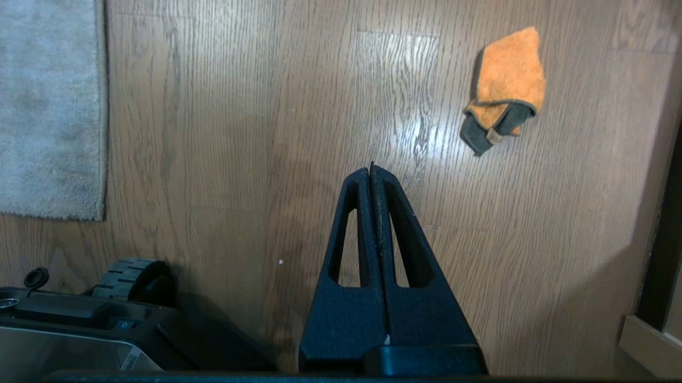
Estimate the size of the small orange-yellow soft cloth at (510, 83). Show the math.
Physical span ≈ 17.3 cm
Endpoints: (493, 144), (526, 28)
Span in pixels = √((526 - 493)² + (144 - 28)²) = 121 px
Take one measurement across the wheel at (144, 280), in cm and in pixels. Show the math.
Physical span ≈ 10.8 cm
Endpoints: (102, 275), (174, 284)
Span in pixels = √((174 - 102)² + (284 - 275)²) = 73 px
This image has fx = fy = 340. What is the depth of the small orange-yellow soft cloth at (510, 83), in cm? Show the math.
Distance from the camera = focal length · physical span / span in pixels = 340 · 17.3 / 121 = 48.6 cm
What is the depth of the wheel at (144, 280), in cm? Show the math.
Distance from the camera = focal length · physical span / span in pixels = 340 · 10.8 / 73 = 50.3 cm
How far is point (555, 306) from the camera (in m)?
0.567
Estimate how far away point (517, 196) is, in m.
0.541
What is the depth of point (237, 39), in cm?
52.2
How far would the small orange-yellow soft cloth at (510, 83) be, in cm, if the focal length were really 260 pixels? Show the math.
Distance from the camera = focal length · physical span / span in pixels = 260 · 17.3 / 121 = 37.2 cm
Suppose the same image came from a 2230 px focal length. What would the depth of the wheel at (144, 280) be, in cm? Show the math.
Distance from the camera = focal length · physical span / span in pixels = 2230 · 10.8 / 73 = 329.9 cm
